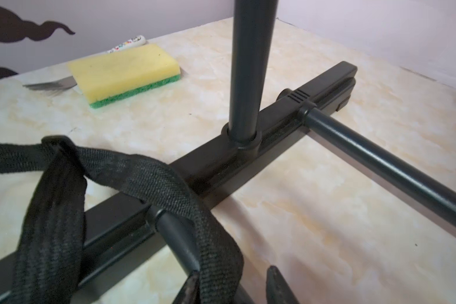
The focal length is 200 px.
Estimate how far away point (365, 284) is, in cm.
13.5
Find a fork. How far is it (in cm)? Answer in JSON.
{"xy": [66, 83], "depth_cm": 24.9}
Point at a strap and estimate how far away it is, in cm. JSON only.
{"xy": [134, 174], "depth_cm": 11.9}
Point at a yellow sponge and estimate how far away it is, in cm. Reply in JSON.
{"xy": [111, 77], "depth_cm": 23.6}
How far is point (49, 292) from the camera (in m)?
0.08
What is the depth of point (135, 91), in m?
0.25
